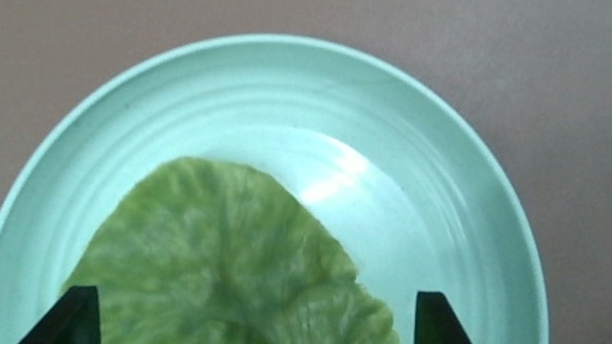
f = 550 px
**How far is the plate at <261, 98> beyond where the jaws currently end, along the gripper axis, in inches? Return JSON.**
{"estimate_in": 2.7}

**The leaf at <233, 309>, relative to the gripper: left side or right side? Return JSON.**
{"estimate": "left"}

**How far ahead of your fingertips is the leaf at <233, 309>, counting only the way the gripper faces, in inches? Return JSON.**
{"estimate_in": 1.3}

